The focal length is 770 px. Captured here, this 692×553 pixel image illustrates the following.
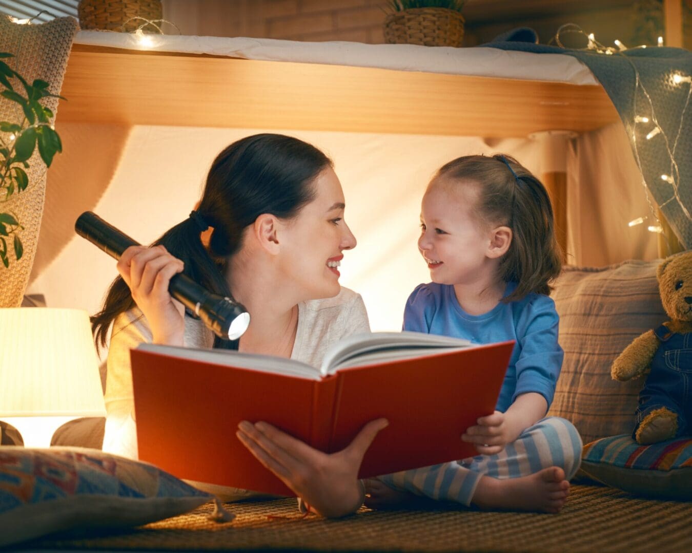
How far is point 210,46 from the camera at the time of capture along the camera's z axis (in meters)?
1.47

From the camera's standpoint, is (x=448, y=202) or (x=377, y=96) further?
(x=377, y=96)

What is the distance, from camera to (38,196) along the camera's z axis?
1379mm

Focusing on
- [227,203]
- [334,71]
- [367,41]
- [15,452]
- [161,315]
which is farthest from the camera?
[367,41]

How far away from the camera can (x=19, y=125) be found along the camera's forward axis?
1321 millimetres

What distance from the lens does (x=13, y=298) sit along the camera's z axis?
4.51 feet

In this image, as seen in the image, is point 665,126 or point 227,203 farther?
point 665,126

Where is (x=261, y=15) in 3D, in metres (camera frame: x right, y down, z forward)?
(-0.28, -0.85, 2.52)

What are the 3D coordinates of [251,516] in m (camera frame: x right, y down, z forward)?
(-0.13, 0.33, 1.05)

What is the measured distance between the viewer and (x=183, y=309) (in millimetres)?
1174

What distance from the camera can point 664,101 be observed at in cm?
158

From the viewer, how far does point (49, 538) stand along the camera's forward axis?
2.62 ft

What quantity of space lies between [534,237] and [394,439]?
2.22ft

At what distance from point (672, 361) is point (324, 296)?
629 mm

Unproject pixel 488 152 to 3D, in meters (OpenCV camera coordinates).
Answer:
(0.38, -0.33, 2.05)

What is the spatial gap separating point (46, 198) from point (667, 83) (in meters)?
1.42

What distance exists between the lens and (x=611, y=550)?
2.45 feet

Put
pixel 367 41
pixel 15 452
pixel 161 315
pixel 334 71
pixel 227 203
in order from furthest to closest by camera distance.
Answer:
pixel 367 41
pixel 334 71
pixel 227 203
pixel 161 315
pixel 15 452

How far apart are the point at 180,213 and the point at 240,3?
0.92 metres

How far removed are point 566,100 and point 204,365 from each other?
1.27 meters

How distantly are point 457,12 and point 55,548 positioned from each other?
1.41 metres

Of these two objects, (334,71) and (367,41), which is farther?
(367,41)

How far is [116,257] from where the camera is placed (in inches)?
44.0
